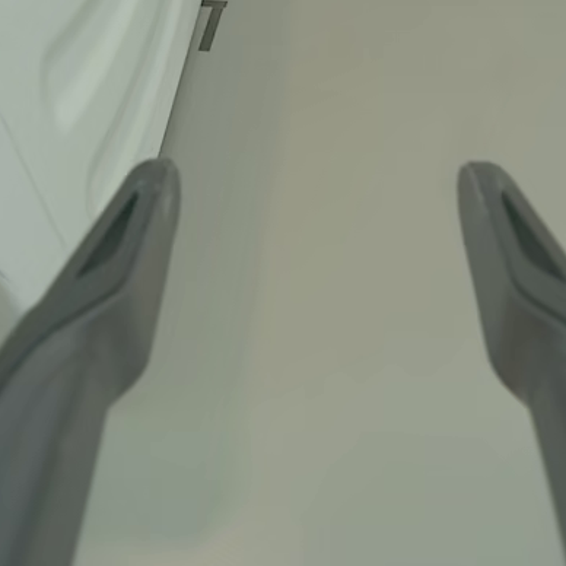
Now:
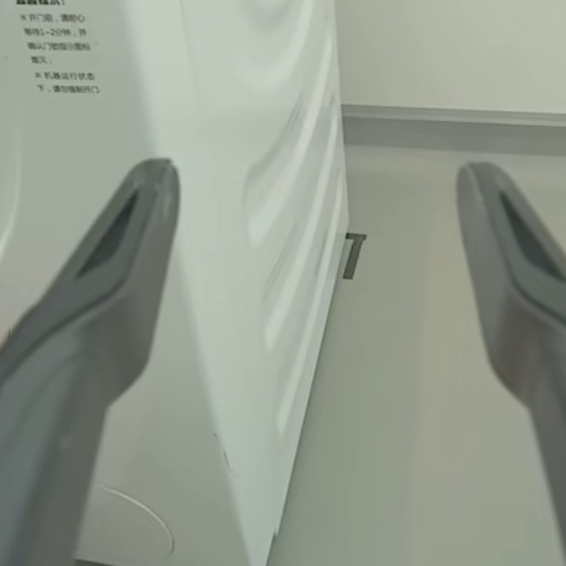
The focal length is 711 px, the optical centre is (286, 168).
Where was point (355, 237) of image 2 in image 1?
[213, 4]
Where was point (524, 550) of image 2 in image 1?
[384, 333]
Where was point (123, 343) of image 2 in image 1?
on the gripper
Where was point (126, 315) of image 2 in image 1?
on the gripper
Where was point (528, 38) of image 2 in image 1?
out of view
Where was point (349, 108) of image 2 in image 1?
out of view
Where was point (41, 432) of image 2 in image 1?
on the gripper
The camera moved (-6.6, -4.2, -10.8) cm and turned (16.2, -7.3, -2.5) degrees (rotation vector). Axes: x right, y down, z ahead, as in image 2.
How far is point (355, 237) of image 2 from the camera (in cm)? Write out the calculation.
Same point in image 1: (213, 4)
Lens distortion: small
With the camera's turn undone = (213, 4) rotated by (-16.2, 7.3, 2.5) degrees = (308, 207)
Parallax in x = 308 − 355 = -47 px
Pixels from centre = 308 − 286 = 22 px
Depth = (focal length × move right − pixels from centre × move ahead) ÷ parallax = (711 × (-6.6) − 22 × (-10.8)) ÷ (-47) = (-4692.6 − (-237.6)) ÷ (-47) = -4455 ÷ (-47) = 94.8 cm
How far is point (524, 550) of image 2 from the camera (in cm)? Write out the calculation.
Same point in image 1: (384, 333)
Lens distortion: too large to triangulate
Depth by eye ≈ 56.9 cm
